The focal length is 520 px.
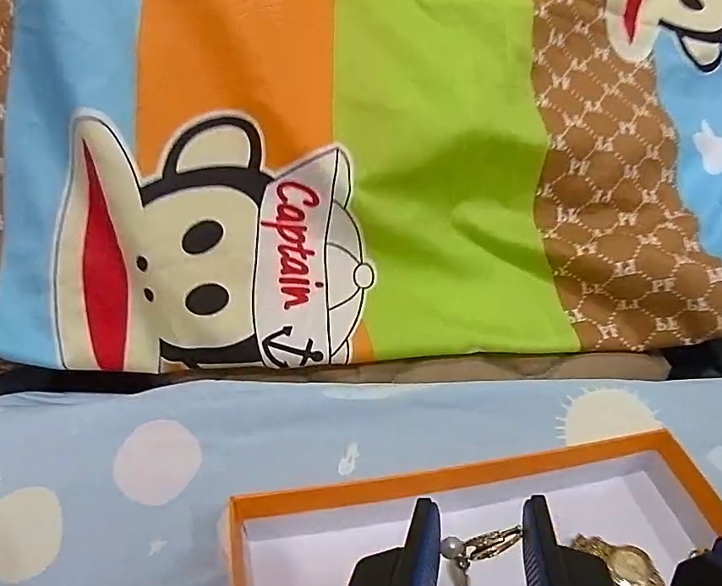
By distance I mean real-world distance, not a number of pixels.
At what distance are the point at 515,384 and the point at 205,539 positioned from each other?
18.3 centimetres

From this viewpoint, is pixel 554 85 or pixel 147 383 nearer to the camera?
pixel 147 383

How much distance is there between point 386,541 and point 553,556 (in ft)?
0.42

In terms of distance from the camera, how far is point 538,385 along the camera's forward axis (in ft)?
0.92

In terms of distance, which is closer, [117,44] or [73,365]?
[117,44]

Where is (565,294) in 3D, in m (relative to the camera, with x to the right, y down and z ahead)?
(0.151, -0.001, 0.368)

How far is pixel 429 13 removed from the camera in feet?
1.11

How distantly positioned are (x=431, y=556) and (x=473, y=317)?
26.4cm

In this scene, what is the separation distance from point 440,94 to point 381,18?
7.2 cm

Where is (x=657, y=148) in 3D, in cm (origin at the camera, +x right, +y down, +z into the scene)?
(23.6, -13.0, 37.1)

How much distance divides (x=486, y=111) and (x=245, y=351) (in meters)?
0.22

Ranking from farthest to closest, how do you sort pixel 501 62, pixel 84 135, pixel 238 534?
pixel 501 62, pixel 84 135, pixel 238 534

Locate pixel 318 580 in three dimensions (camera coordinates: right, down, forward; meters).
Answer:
(-0.021, 0.110, 0.182)

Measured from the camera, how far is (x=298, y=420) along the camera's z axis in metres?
0.26

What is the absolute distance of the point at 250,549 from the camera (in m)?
0.19

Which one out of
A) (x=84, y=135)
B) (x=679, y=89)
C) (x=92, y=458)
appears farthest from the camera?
(x=679, y=89)

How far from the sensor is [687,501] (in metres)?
0.20

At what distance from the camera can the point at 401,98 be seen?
13.16 inches

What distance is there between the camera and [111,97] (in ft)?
0.90

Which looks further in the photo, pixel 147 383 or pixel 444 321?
pixel 444 321

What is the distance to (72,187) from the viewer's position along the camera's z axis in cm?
29.6

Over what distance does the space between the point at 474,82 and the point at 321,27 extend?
113 millimetres

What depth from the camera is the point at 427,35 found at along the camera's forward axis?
337 millimetres
